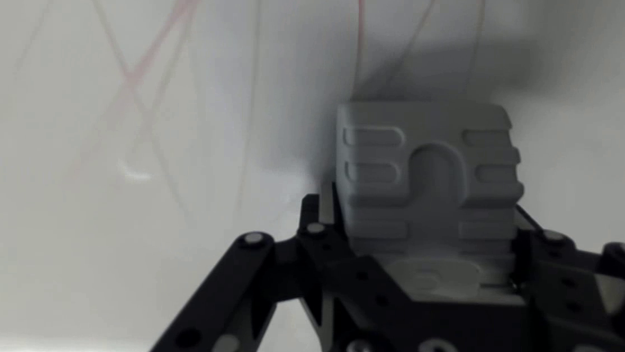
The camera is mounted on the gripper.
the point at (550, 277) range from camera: 10.0 cm.
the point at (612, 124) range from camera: 17.9 cm.
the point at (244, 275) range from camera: 10.8 cm.
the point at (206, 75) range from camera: 14.9 cm.
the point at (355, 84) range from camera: 16.4 cm.
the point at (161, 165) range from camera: 16.0 cm.
